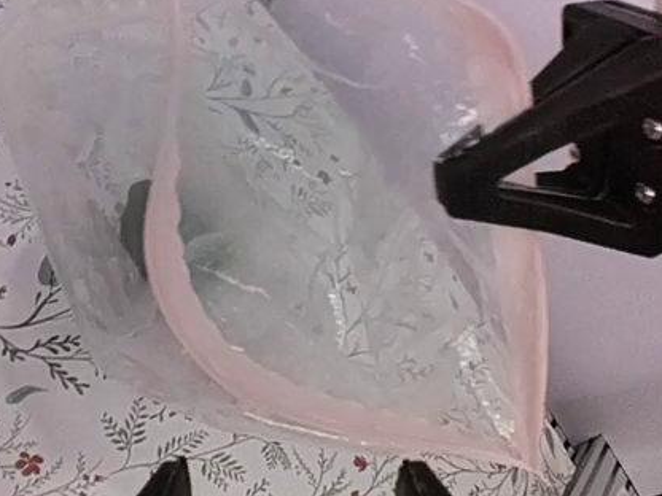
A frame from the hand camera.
The depth of the spot at (597, 280) is 53.1 centimetres.
Between the spot at (640, 455) and the spot at (473, 183), the lens is nearest to the spot at (473, 183).
As the crow flies, the spot at (473, 183) to the spot at (551, 436) is 46.0 centimetres.
The range offset of the spot at (584, 393) beyond the spot at (597, 191) is 40.3 centimetres.
The straight-line distance between the spot at (597, 191) and the spot at (584, 393) is 48.8 centimetres.
Weighing the spot at (613, 94) against the spot at (551, 436) for camera distance, the nearer is the spot at (613, 94).
Measured in 3D, the distance from the spot at (597, 280) to the spot at (640, 455) is 22.1 centimetres.
